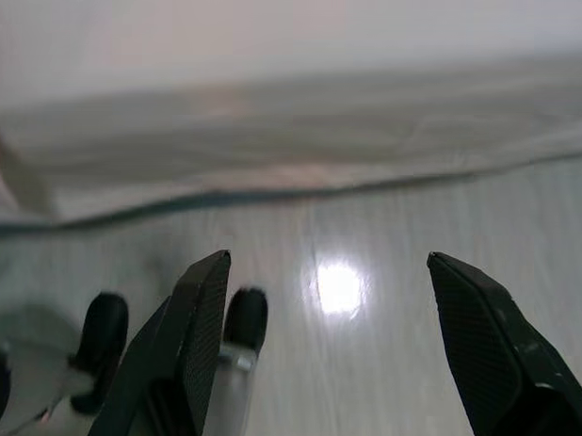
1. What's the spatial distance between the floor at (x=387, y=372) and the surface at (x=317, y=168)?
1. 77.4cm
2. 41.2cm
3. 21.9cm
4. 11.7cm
2
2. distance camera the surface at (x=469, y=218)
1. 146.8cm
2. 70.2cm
2
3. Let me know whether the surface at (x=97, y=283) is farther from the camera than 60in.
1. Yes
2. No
2
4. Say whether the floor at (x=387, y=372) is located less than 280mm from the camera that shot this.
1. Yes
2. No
2
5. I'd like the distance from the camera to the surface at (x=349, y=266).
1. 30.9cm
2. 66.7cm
2
